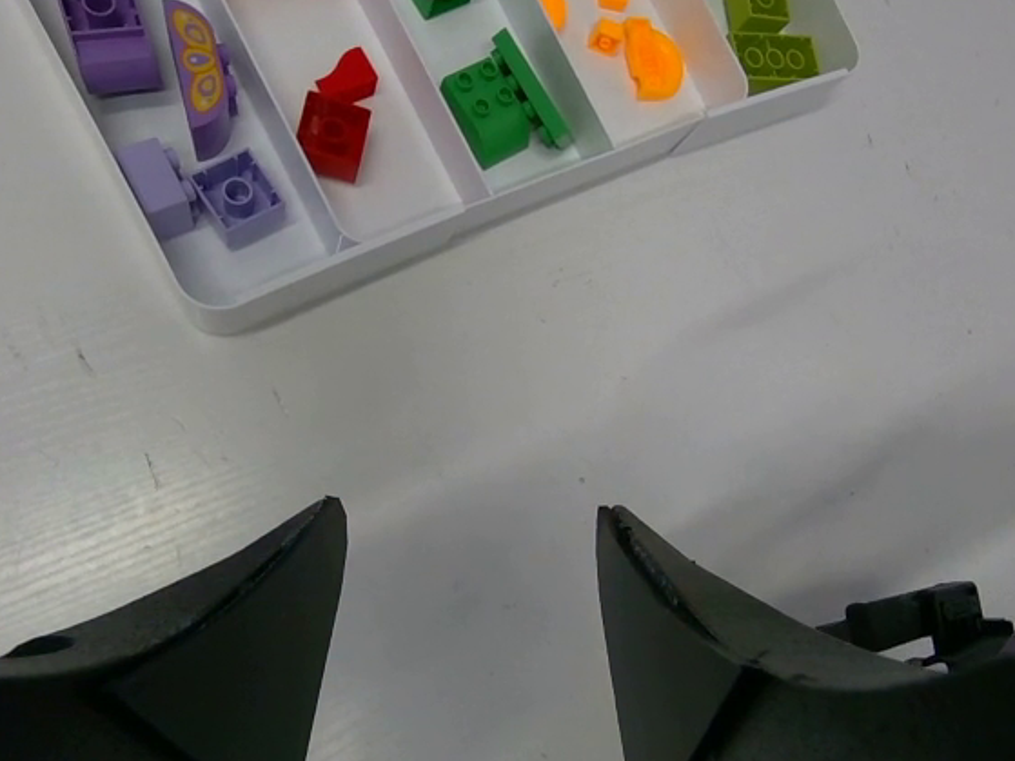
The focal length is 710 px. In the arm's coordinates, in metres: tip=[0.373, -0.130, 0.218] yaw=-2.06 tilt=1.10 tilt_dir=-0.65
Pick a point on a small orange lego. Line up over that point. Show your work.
Small orange lego: pixel (605, 40)
Spot straight below the gripper: (359, 547)
Gap right in the picture ≈ 0.130 m
Gap up in the picture ≈ 0.300 m
Picture right, in the arm's axes = (cos(yaw), sin(yaw)) = (cos(-2.06), sin(-2.06)) = (-0.470, -0.883)
Picture up, in the arm's axes = (-sin(yaw), cos(yaw)) = (0.883, -0.470)
Move = gap right · picture right + gap up · picture up = 0.130 · (-0.470, -0.883) + 0.300 · (0.883, -0.470) = (0.204, -0.256) m
New position = tip + move = (0.373, -0.130) + (0.204, -0.256) = (0.577, -0.386) m
Length of the move = √(0.204² + (-0.256)²) = 0.327 m
Lined up before moving (within 0.02 m)? 0.327 ≥ 0.02, so no
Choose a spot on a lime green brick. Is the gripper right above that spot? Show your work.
Lime green brick: pixel (776, 59)
Spot straight below the gripper: (359, 547)
Gap right in the picture ≈ 0.246 m
Gap up in the picture ≈ 0.311 m
Picture right, in the arm's axes = (cos(yaw), sin(yaw)) = (cos(-2.06), sin(-2.06)) = (-0.470, -0.883)
Picture up, in the arm's axes = (-sin(yaw), cos(yaw)) = (0.883, -0.470)
Move = gap right · picture right + gap up · picture up = 0.246 · (-0.470, -0.883) + 0.311 · (0.883, -0.470) = (0.159, -0.363) m
New position = tip + move = (0.373, -0.130) + (0.159, -0.363) = (0.532, -0.493) m
Length of the move = √(0.159² + (-0.363)²) = 0.396 m
Lined up (within 0.02 m)? 0.396 ≥ 0.02, so no
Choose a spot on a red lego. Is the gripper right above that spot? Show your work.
Red lego: pixel (351, 82)
Spot straight below the gripper: (359, 547)
Gap right in the picture ≈ -0.018 m
Gap up in the picture ≈ 0.231 m
Picture right, in the arm's axes = (cos(yaw), sin(yaw)) = (cos(-2.06), sin(-2.06)) = (-0.470, -0.883)
Picture up, in the arm's axes = (-sin(yaw), cos(yaw)) = (0.883, -0.470)
Move = gap right · picture right + gap up · picture up = -0.018 · (-0.470, -0.883) + 0.231 · (0.883, -0.470) = (0.212, -0.093) m
New position = tip + move = (0.373, -0.130) + (0.212, -0.093) = (0.585, -0.223) m
Length of the move = √(0.212² + (-0.093)²) = 0.232 m
Lined up (within 0.02 m)? 0.232 ≥ 0.02, so no
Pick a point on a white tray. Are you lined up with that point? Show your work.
White tray: pixel (420, 191)
Spot straight below the gripper: (359, 547)
Gap right in the picture ≈ 0.023 m
Gap up in the picture ≈ 0.187 m
Picture right, in the arm's axes = (cos(yaw), sin(yaw)) = (cos(-2.06), sin(-2.06)) = (-0.470, -0.883)
Picture up, in the arm's axes = (-sin(yaw), cos(yaw)) = (0.883, -0.470)
Move = gap right · picture right + gap up · picture up = 0.023 · (-0.470, -0.883) + 0.187 · (0.883, -0.470) = (0.154, -0.108) m
New position = tip + move = (0.373, -0.130) + (0.154, -0.108) = (0.527, -0.238) m
Length of the move = √(0.154² + (-0.108)²) = 0.188 m
Lined up (within 0.02 m)? 0.188 ≥ 0.02, so no
